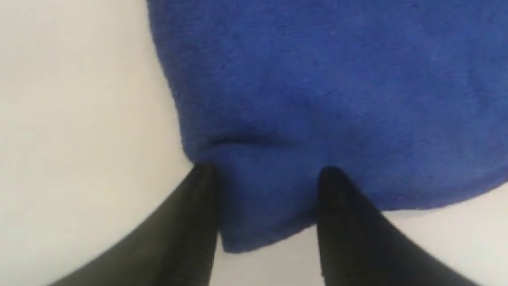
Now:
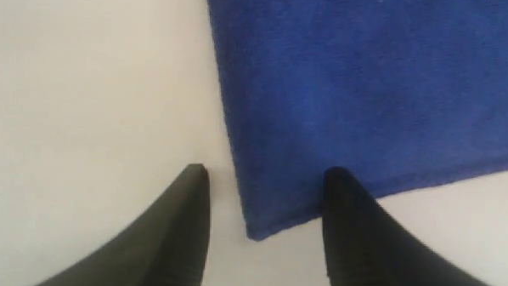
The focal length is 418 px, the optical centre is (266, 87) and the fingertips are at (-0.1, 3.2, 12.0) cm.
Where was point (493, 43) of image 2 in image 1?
[447, 67]
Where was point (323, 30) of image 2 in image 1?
[278, 63]
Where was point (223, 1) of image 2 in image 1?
[170, 42]
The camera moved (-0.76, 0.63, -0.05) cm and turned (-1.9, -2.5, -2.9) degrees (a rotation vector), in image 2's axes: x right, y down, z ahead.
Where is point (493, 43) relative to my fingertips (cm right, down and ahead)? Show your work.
In image 1: (447, 67)
Lens distortion: small
With the camera's turn undone = (447, 67) rotated by (1.9, 2.5, 2.9) degrees = (471, 62)
Shift in x = 471 - 493 = -22 px
Pixels from centre = 471 - 266 = 205 px
Depth = (focal length · move right - pixels from centre · move ahead) / shift = (418 · (-0.76) - 205 · (-0.05)) / (-22) = (-317.68 - (-10.25)) / (-22) = -307.43 / (-22) = 14.0 cm
Right of the camera = (x - centre x) · depth / focal length = (493 - 266) · 14.0 / 418 = 7.6 cm
Down from the camera = (y - centre y) · depth / focal length = (43 - 87) · 14.0 / 418 = -1.5 cm
Offset = (right, down, depth) - fingertips = (7.6, -1.5, 14.0) - (-0.1, 3.2, 12.0) = (7.7, -4.7, 2.0) cm
Between the fingers? no
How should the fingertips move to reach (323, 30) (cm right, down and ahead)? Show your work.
In image 1: (278, 63)
Lens distortion: small
With the camera's turn undone = (278, 63) rotated by (1.9, 2.5, 2.9) degrees = (298, 50)
Shift in x = 298 - 323 = -25 px
Pixels from centre = 298 - 266 = 32 px
Depth = (focal length · move right - pixels from centre · move ahead) / shift = (418 · (-0.76) - 32 · (-0.05)) / (-25) = (-317.68 - (-1.6)) / (-25) = -316.08 / (-25) = 12.6 cm
Right of the camera = (x - centre x) · depth / focal length = (323 - 266) · 12.6 / 418 = 1.7 cm
Down from the camera = (y - centre y) · depth / focal length = (30 - 87) · 12.6 / 418 = -1.7 cm
Offset = (right, down, depth) - fingertips = (1.7, -1.7, 12.6) - (-0.1, 3.2, 12.0) = (1.8, -4.9, 0.6) cm
Between the fingers? no
